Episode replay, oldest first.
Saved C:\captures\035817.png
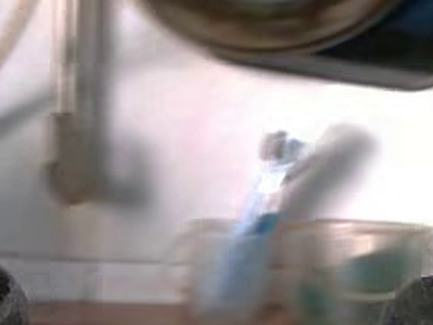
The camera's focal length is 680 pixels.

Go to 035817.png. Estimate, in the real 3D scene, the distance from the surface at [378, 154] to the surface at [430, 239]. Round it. approximately 10 cm
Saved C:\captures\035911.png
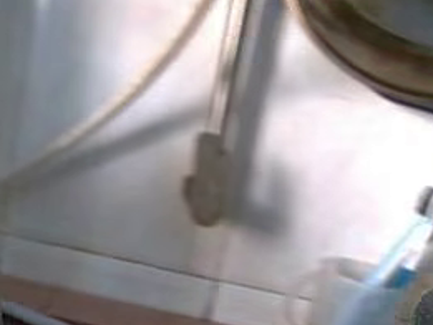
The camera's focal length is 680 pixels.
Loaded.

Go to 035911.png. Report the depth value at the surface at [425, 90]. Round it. approximately 52 cm
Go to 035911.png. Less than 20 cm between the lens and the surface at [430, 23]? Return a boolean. false
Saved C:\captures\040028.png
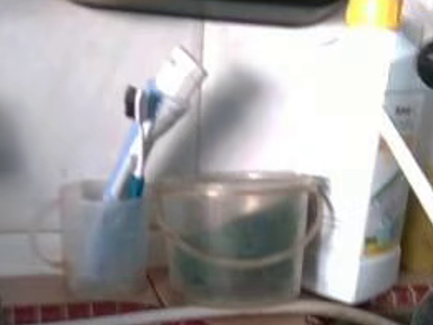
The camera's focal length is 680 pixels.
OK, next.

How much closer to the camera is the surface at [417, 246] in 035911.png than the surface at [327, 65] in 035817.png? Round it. 10 cm
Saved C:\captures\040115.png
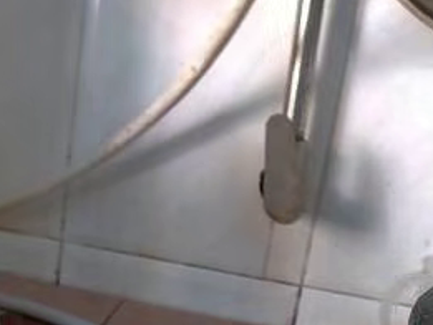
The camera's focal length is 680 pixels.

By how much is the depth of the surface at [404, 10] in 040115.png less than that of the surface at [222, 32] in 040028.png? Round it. 8 cm
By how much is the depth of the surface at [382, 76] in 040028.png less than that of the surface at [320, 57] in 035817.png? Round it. 8 cm
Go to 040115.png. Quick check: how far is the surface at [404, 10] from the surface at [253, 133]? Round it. approximately 13 cm
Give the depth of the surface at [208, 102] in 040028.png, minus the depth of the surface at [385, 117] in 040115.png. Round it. 7 cm
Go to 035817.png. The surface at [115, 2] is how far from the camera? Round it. approximately 55 cm
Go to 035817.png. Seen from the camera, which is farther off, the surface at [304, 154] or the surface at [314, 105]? the surface at [314, 105]
